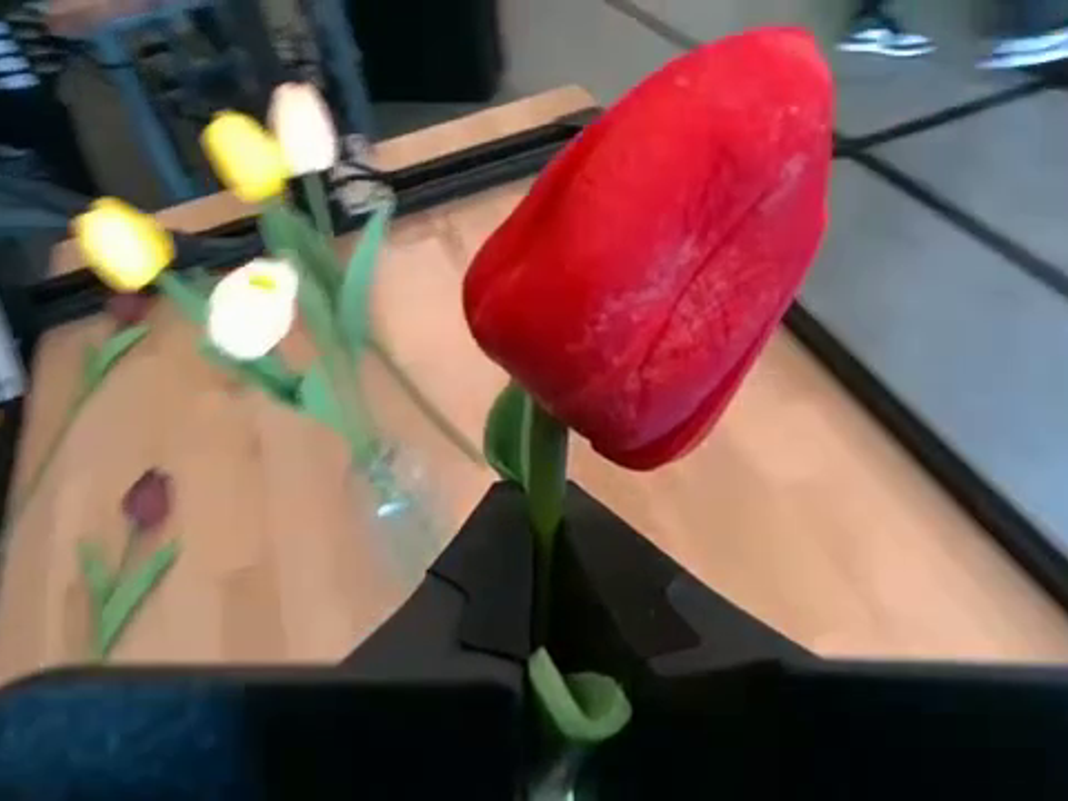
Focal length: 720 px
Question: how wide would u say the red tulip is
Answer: 3.3 centimeters

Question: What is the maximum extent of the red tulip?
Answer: 5.2 centimeters

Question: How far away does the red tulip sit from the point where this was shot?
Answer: 8.1 centimeters

